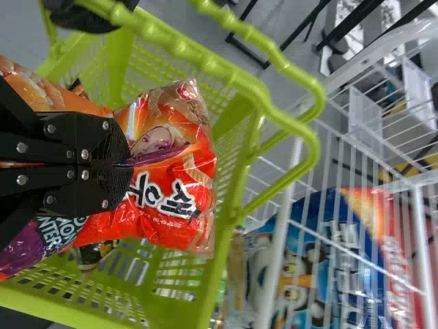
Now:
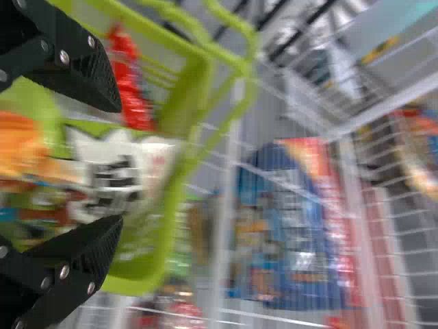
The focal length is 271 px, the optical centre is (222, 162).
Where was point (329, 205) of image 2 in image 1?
[392, 274]
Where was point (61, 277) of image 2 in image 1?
on the gripper
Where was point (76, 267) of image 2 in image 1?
on the gripper
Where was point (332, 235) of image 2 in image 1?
[393, 311]
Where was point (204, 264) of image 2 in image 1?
[241, 307]
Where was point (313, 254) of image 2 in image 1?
out of view
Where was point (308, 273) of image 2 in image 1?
out of view
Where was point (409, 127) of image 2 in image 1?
out of view
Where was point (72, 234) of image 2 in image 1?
on the gripper
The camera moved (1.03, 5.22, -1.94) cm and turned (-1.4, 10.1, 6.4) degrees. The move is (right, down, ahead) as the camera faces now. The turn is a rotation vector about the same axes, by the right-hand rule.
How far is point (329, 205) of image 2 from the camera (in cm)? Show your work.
Same point in image 1: (392, 274)
Lens distortion: small
Without the rotation = (392, 274) rotated by (1.4, -10.1, -6.4) degrees = (340, 242)
Disparity in y = 242 - 205 = 37 px
Pixels from centre = 242 - 162 = 80 px
Depth = (focal length · move down - pixels from centre · move ahead) / disparity = (271 · 5.22 - 80 · (-1.94)) / 37 = (1414.62 - (-155.2)) / 37 = 1569.82 / 37 = 42.4 cm
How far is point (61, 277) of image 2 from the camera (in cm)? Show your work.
Same point in image 1: it moves with the camera, so can't triangulate
Estimated depth ≈ 10.9 cm
